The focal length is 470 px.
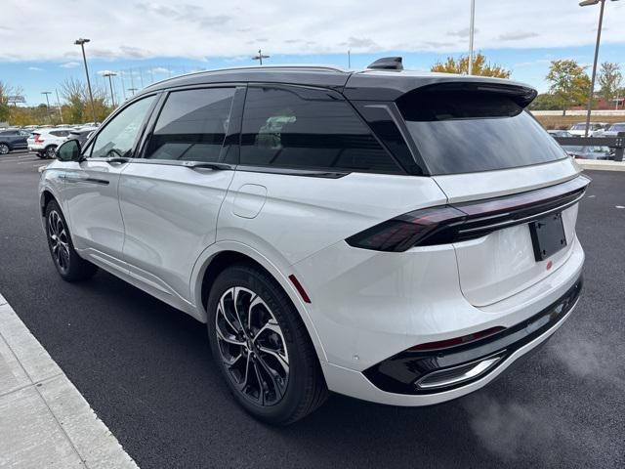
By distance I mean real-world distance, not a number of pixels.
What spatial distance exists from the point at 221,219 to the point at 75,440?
1.33 metres

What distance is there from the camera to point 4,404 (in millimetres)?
2660

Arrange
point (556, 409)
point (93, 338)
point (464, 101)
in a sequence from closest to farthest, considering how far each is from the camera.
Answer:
point (464, 101), point (556, 409), point (93, 338)

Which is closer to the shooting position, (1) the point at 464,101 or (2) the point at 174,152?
(1) the point at 464,101

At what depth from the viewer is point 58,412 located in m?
2.57

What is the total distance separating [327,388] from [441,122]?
1.31 metres

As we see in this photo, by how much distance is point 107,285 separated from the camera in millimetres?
4539

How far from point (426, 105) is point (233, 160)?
3.47 ft

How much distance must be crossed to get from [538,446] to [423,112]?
1710 mm

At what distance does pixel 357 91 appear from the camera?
202 centimetres

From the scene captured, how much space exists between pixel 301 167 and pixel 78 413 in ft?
6.00

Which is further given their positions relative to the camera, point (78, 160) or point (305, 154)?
point (78, 160)

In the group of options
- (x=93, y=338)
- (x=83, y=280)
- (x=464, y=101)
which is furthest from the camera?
(x=83, y=280)

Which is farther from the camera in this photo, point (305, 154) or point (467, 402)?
point (467, 402)

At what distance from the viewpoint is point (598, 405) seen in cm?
259

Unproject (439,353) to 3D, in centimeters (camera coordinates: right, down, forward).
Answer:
(49, 46, 180)

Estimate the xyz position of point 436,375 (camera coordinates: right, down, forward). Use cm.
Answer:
(48, 55, 183)

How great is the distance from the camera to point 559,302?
2.30m

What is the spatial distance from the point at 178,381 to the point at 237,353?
559 mm

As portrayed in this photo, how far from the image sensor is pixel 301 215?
2.02m

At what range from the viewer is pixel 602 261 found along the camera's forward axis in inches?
196

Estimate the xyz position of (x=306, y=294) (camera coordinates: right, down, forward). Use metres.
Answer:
(-0.03, 0.26, 2.01)

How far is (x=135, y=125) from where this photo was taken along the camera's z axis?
3422 millimetres
